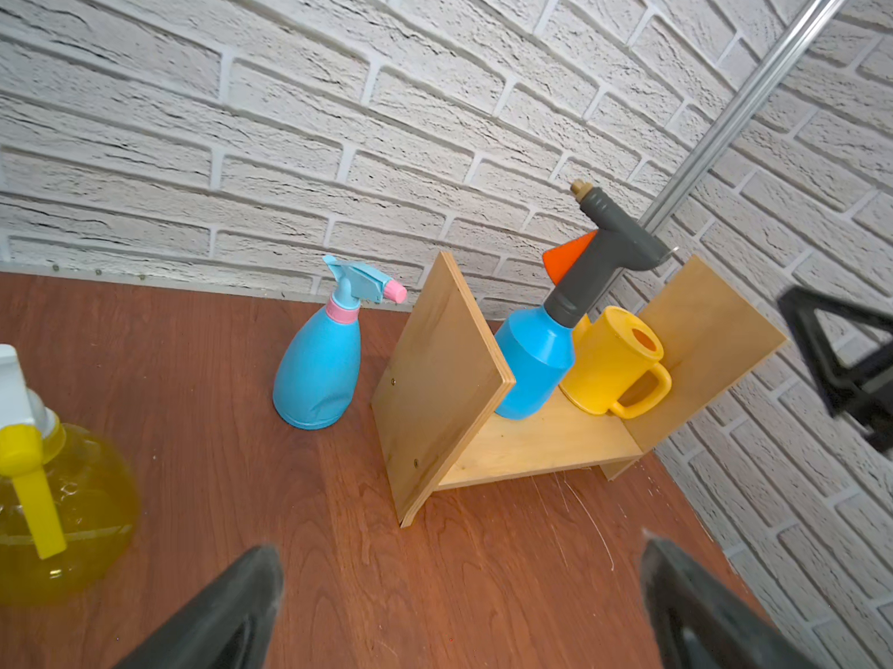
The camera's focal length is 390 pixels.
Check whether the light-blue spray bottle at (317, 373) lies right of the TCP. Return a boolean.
false

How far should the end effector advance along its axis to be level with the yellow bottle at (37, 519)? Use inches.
2.5 inches

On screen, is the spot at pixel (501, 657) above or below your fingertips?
below

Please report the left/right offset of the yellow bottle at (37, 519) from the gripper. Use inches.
7.9 inches to the left

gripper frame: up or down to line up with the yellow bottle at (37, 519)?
down

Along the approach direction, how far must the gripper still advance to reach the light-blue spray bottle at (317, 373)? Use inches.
10.5 inches

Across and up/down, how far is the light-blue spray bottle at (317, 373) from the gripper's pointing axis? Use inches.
5.7 inches to the left, 4.5 inches down

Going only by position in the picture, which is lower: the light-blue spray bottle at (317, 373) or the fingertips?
the fingertips

